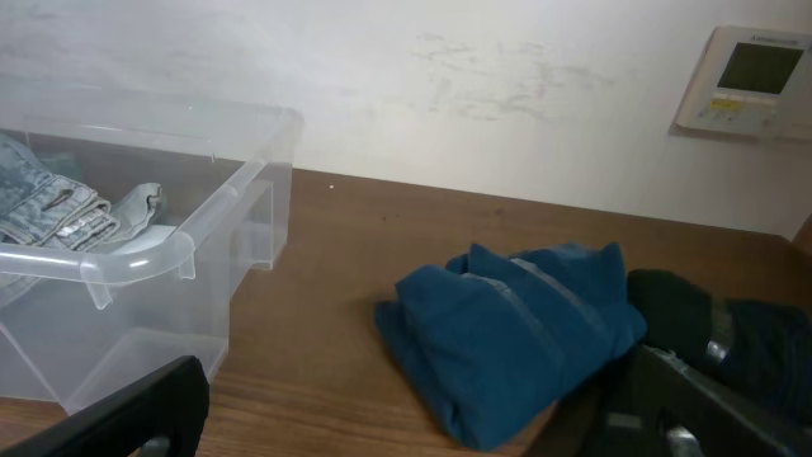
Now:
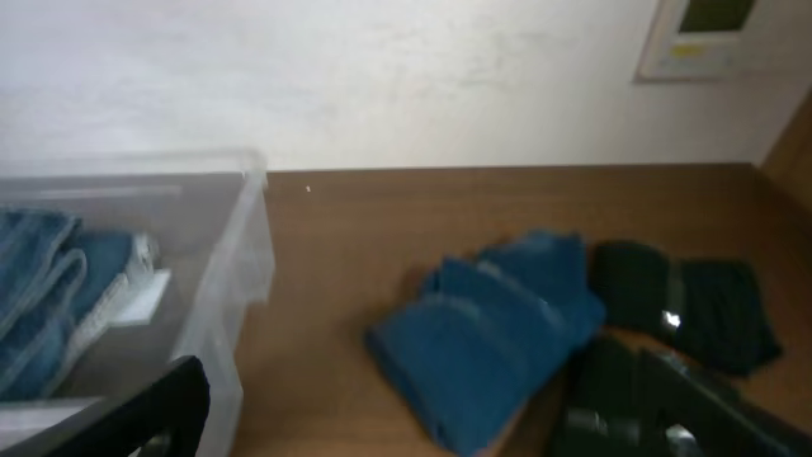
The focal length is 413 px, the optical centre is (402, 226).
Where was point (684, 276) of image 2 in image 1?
[730, 309]
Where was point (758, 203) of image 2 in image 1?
[795, 272]
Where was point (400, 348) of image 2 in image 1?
[422, 310]
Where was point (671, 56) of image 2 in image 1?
[710, 109]
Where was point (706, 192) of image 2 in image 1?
[738, 254]
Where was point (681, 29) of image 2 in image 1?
[721, 84]
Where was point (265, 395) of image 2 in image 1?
[253, 356]
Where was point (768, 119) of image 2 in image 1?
[802, 193]
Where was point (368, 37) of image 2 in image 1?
[419, 47]
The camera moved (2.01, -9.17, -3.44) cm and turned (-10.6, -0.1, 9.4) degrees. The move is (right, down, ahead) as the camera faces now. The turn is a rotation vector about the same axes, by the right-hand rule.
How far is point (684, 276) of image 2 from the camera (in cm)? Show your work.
Same point in image 1: (730, 309)
Lens distortion: small
Corrected for the turn = (730, 309) rotated by (10.6, 0.1, -9.4) degrees = (731, 178)
Disparity in y = 178 − 276 = -98 px
Pixels from centre = 178 − 226 = -48 px
Depth = (focal length × move down − pixels from centre × move ahead) ÷ disparity = (413 × (-9.17) − (-48) × (-3.44)) ÷ (-98) = (-3787.21 − 165.12) ÷ (-98) = -3952.33 ÷ (-98) = 40.3 cm
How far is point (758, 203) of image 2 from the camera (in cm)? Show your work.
Same point in image 1: (795, 272)
Lens distortion: small
Corrected for the turn = (795, 272) rotated by (10.6, 0.1, -9.4) degrees = (797, 130)
Disparity in y = 130 − 203 = -73 px
Pixels from centre = 130 − 226 = -96 px
Depth = (focal length × move down − pixels from centre × move ahead) ÷ disparity = (413 × (-9.17) − (-96) × (-3.44)) ÷ (-73) = (-3787.21 − 330.24) ÷ (-73) = -4117.45 ÷ (-73) = 56.4 cm
